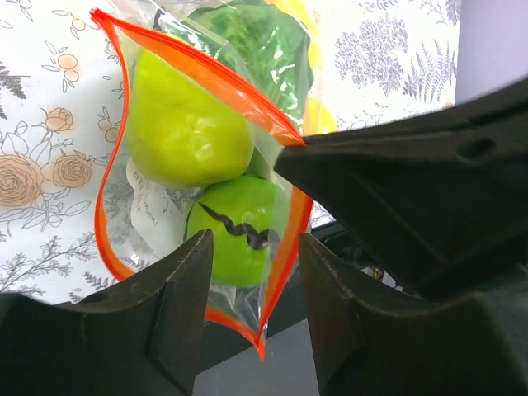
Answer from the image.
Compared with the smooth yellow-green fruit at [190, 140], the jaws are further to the right in the image.
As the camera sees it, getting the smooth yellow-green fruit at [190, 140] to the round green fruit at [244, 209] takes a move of 28 millimeters to the right, 38 millimeters down and 22 millimeters forward.
